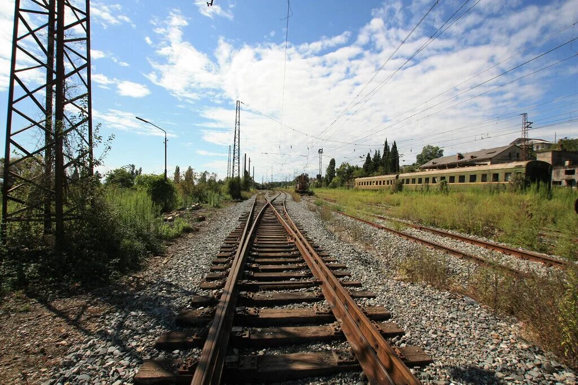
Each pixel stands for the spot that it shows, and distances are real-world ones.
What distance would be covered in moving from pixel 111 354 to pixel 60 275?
275cm

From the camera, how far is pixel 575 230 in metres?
6.63

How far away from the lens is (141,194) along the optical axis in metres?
10.9

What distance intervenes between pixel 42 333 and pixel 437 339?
4165mm

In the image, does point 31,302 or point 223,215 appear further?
point 223,215

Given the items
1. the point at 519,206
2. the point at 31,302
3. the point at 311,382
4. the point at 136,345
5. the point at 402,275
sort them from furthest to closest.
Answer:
the point at 519,206, the point at 402,275, the point at 31,302, the point at 136,345, the point at 311,382

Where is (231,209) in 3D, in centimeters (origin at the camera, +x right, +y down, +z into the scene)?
(-373, 108, 1870)

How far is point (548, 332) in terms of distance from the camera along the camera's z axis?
290 centimetres

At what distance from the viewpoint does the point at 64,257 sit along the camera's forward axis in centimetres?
478

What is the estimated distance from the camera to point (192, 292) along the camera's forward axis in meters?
4.14

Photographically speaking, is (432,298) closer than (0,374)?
No

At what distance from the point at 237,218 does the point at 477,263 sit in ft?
30.6

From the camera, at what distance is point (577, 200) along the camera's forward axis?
195 inches

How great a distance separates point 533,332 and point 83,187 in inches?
282

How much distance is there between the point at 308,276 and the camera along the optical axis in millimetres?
4910

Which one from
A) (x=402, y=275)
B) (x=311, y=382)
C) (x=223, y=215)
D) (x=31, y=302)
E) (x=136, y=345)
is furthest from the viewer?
(x=223, y=215)

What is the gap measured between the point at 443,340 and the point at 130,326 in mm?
3332

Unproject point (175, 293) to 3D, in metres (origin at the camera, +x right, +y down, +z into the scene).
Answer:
(-1.61, 1.44, 4.10)

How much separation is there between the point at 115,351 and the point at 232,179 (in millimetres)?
28179

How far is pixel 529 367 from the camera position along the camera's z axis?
8.43 ft

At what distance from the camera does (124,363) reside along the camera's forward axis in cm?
249

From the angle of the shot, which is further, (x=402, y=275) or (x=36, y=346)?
(x=402, y=275)

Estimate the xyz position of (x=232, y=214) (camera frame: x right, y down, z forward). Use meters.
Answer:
(-2.90, 1.15, 14.85)
